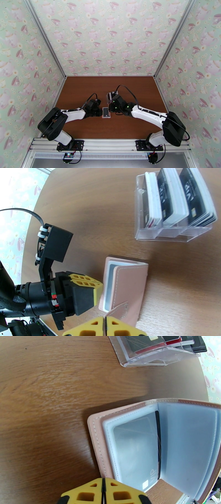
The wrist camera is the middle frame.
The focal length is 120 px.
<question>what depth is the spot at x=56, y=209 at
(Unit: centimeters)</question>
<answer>About 32.2 cm.</answer>
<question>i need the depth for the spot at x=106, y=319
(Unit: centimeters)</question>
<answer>About 7.9 cm.</answer>
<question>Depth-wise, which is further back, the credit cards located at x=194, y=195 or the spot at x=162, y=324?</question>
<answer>The spot at x=162, y=324.</answer>
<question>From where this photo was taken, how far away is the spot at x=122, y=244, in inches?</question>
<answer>About 8.1 in.</answer>
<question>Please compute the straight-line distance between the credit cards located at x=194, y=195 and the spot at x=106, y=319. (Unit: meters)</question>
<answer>About 0.159 m.</answer>
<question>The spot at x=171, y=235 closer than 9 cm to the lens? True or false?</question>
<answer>False.</answer>
